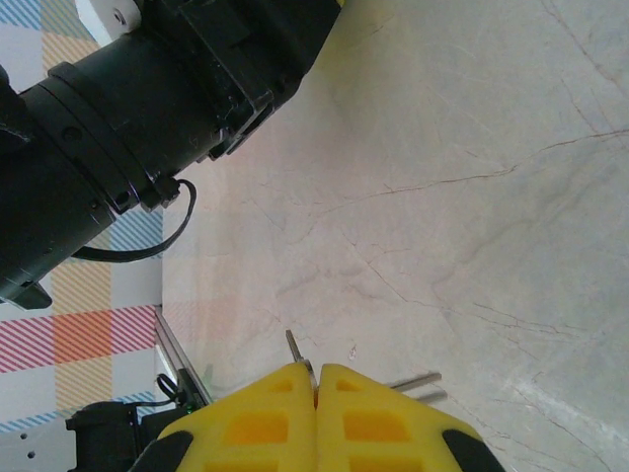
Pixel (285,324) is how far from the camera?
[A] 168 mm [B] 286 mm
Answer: [B] 286 mm
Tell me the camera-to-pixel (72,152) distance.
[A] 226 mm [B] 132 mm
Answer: [B] 132 mm
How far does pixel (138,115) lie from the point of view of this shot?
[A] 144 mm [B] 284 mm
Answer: [A] 144 mm
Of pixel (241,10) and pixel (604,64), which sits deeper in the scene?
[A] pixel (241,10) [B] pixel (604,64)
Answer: [A] pixel (241,10)
